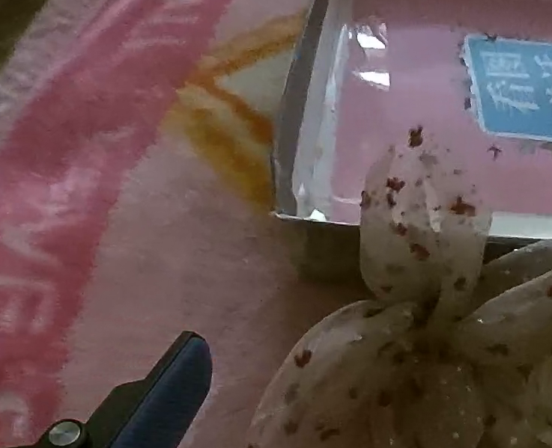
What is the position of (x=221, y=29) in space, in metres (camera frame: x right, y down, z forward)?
(-0.039, -0.120, 0.272)

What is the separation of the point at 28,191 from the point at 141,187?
74 mm

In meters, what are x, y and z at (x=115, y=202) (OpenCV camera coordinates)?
(-0.077, -0.010, 0.209)

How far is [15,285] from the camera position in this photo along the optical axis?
0.192 metres

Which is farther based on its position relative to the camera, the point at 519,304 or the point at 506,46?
the point at 506,46

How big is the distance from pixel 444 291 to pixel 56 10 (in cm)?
33.6

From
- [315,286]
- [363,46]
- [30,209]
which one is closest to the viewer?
[315,286]

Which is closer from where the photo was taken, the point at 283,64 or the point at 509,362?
the point at 509,362

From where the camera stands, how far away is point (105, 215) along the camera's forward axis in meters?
0.206

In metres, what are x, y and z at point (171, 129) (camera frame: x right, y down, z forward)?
(-0.055, -0.047, 0.230)

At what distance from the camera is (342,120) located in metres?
0.213

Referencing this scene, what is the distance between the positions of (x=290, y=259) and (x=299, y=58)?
85 millimetres

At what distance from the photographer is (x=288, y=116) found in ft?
0.557

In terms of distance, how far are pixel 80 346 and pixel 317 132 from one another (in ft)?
0.447

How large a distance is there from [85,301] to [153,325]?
0.036 metres

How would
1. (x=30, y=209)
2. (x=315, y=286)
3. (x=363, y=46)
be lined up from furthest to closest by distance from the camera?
(x=363, y=46), (x=30, y=209), (x=315, y=286)

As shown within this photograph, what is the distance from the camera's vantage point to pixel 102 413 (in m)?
0.083

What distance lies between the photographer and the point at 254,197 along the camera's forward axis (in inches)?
7.79

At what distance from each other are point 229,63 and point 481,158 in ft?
0.486

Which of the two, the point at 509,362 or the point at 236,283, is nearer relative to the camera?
the point at 509,362

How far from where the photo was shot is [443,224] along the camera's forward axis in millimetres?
113

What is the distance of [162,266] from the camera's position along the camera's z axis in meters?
0.186

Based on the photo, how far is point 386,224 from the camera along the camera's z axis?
0.381 ft
